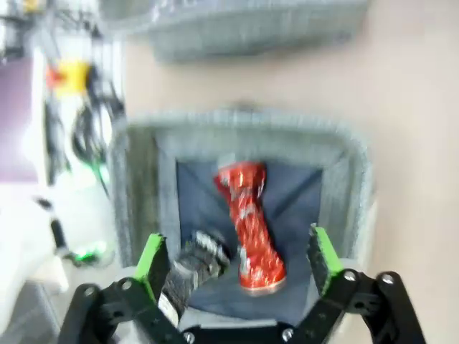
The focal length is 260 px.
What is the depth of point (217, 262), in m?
0.271
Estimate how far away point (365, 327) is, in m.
0.261
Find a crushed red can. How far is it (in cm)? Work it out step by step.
Location: (239, 180)
Edges: (237, 162), (263, 293)
Apparent span = √((263 − 237)² + (293 − 162)²) = 134 px
Actual span ≈ 13.3 cm
Distance = focal length × actual span / apparent span = 260 × 13.3 / 134 = 25.8 cm
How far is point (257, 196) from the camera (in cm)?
26.2
